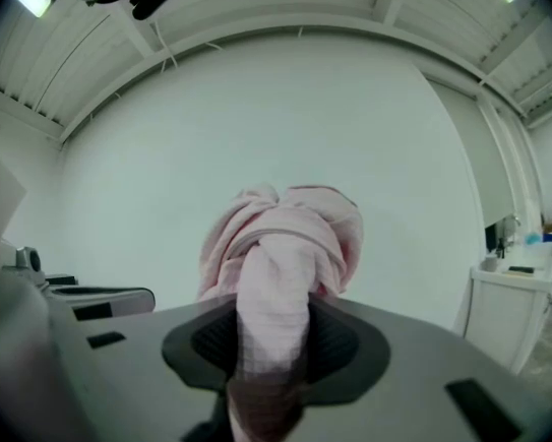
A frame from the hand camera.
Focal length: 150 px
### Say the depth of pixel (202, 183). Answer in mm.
639 mm

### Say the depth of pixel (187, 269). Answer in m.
0.605 m

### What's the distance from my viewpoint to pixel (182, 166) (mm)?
659 mm

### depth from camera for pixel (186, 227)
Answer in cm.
62.4 cm

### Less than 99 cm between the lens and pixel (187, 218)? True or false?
true

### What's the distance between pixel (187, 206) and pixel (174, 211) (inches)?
3.0 in

